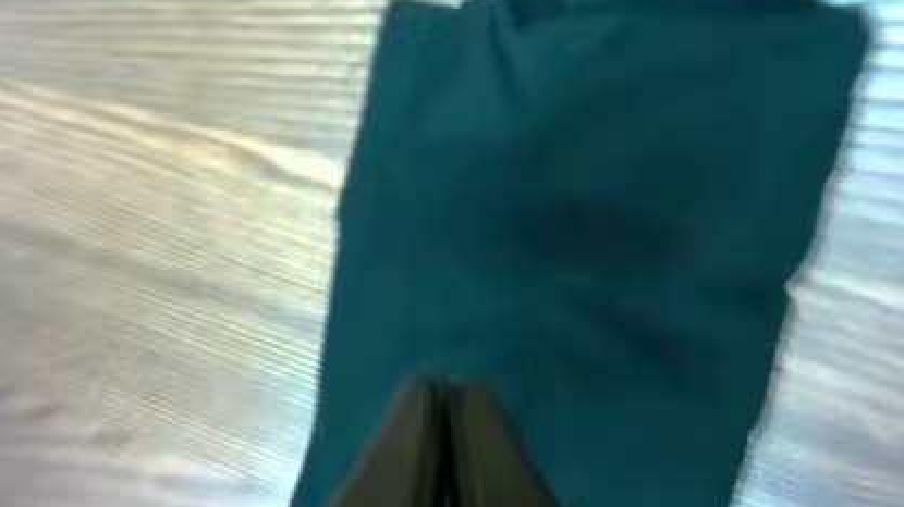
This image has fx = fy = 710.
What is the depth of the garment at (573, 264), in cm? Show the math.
True span: about 17.9 cm
Opposite edges: (340, 203), (783, 319)
Apparent span = sqrt((783 - 340)^2 + (319 - 203)^2) = 458 px
Distance from the camera = focal length * true span / apparent span = 710 * 17.9 / 458 = 27.7 cm
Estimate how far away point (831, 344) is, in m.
0.255
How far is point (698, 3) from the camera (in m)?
0.253
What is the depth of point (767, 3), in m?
0.248
